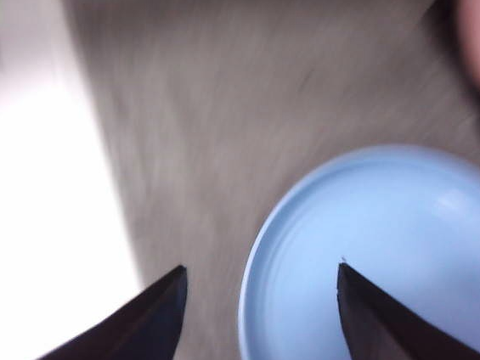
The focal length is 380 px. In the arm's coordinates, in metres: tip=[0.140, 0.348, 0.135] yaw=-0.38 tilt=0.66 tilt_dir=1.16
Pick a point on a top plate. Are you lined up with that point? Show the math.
Top plate: pixel (431, 229)
Where the gripper would land, going straight down: (256, 288)
Offset right in the picture ≈ 0.113 m
Offset up in the picture ≈ 0.038 m
Picture right, in the arm's axes = (cos(yaw), sin(yaw)) = (cos(-0.38), sin(-0.38)) = (0.929, -0.371)
Picture up, in the arm's axes = (-sin(yaw), cos(yaw)) = (0.371, 0.929)
Move = offset right * picture right + offset up * picture up = 0.113 * (0.929, -0.371) + 0.038 * (0.371, 0.929) = (0.119, -0.007) m
New position = tip + move = (0.140, 0.348) + (0.119, -0.007) = (0.259, 0.341) m
Distance to move = sqrt(0.119^2 + (-0.007)^2) = 0.119 m
Lined up (within 0.02 m)? 0.119 >= 0.02, so no
